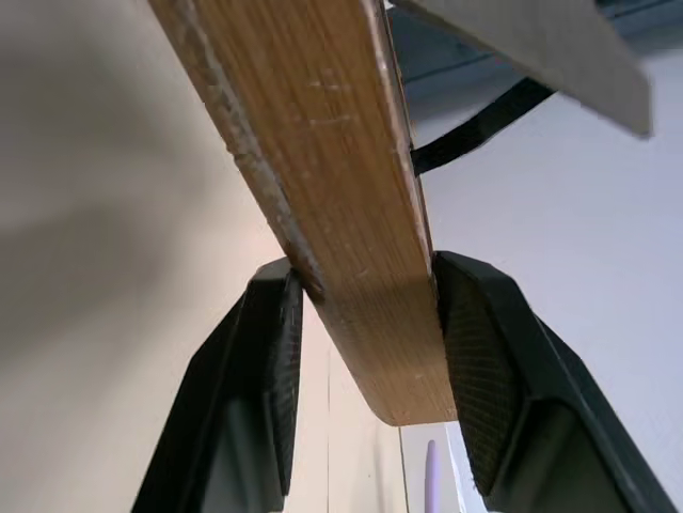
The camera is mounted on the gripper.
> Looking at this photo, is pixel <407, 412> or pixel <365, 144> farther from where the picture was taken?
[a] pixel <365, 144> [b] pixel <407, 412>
b
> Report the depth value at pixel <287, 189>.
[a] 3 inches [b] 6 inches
a
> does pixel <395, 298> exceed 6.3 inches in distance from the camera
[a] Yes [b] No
b
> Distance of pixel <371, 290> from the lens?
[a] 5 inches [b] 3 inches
b
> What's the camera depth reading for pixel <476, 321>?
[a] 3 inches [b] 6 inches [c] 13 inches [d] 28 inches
a
